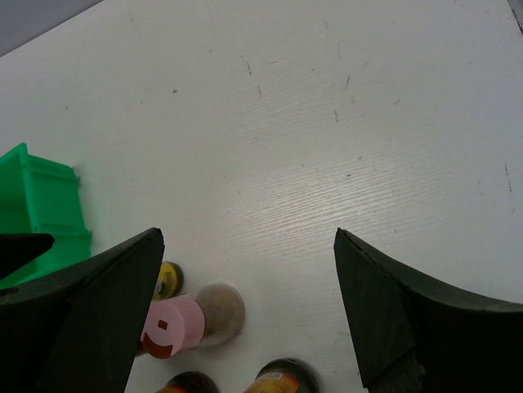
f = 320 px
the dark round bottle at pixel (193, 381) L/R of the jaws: Left
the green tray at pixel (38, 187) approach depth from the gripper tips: 18.7 centimetres
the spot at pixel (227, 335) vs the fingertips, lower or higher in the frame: Lower
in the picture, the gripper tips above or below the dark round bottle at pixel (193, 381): Above
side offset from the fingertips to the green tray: 28.2 centimetres left
